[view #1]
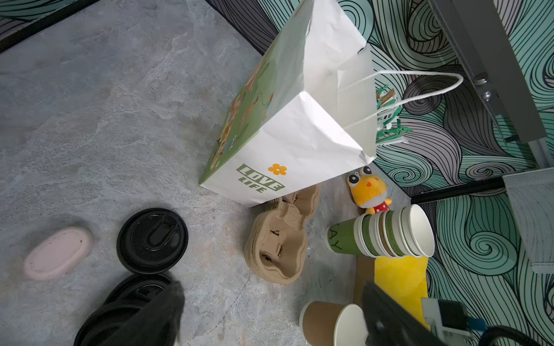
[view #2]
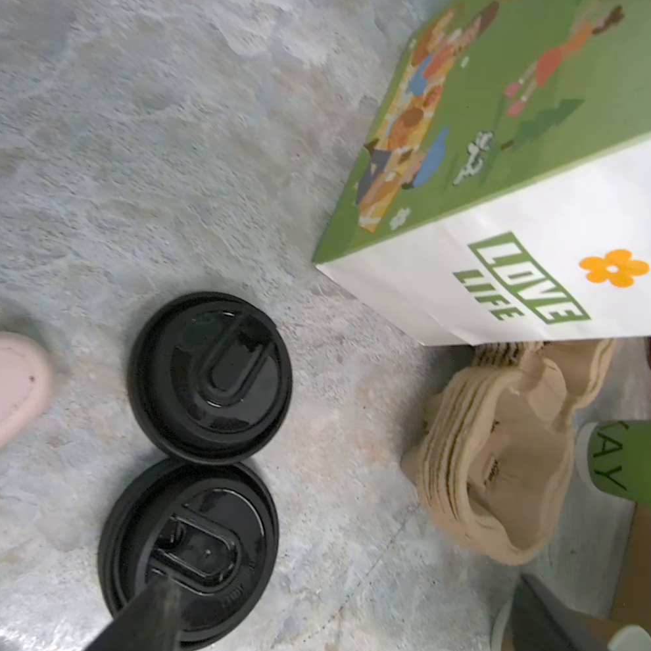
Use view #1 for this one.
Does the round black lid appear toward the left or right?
left

